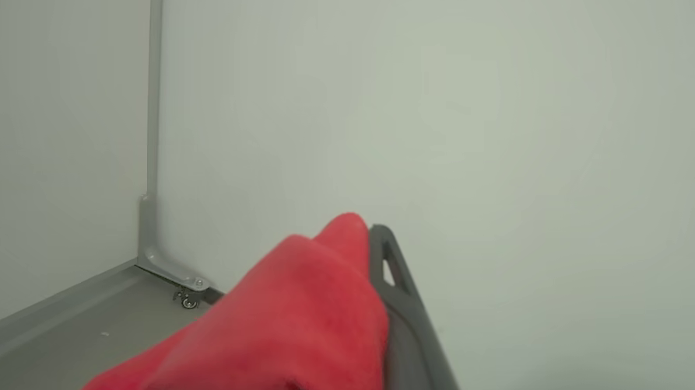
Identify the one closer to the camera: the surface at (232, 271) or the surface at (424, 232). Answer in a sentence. Out of the surface at (232, 271) and the surface at (424, 232), closest to the camera is the surface at (424, 232).
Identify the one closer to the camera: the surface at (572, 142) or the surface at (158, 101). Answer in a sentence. Out of the surface at (572, 142) and the surface at (158, 101), closest to the camera is the surface at (572, 142).
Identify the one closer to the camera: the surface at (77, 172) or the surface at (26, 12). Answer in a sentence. Out of the surface at (77, 172) and the surface at (26, 12), closest to the camera is the surface at (26, 12).
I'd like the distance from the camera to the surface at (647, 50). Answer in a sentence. The surface at (647, 50) has a depth from the camera of 22.1 inches.
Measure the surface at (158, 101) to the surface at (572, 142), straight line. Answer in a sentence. The vector from the surface at (158, 101) to the surface at (572, 142) has a length of 34.9 inches.
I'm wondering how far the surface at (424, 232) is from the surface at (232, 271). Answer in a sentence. The real-world distance between the surface at (232, 271) and the surface at (424, 232) is approximately 20.2 inches.
